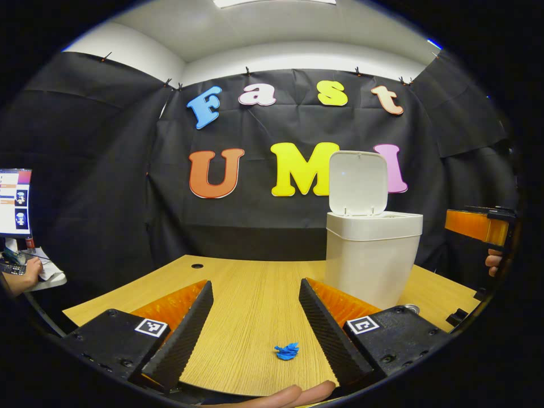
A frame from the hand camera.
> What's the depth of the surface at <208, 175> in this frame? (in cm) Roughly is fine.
83 cm
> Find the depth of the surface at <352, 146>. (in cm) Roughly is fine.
82 cm
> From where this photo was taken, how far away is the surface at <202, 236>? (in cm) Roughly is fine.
79 cm
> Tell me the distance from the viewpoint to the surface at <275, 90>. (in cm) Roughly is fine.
87 cm
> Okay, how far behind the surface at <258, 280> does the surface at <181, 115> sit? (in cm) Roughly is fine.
34 cm
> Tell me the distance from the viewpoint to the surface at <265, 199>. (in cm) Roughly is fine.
81 cm
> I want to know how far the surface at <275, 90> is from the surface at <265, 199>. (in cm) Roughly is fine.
74 cm
